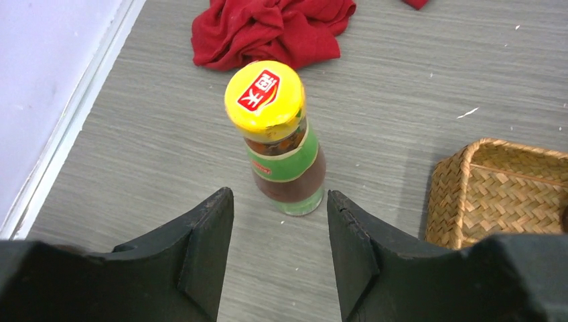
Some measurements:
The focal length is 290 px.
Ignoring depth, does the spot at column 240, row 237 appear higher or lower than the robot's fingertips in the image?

lower

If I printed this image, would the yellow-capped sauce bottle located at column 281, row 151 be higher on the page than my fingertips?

yes

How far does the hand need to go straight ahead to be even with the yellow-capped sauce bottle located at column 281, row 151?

12 mm

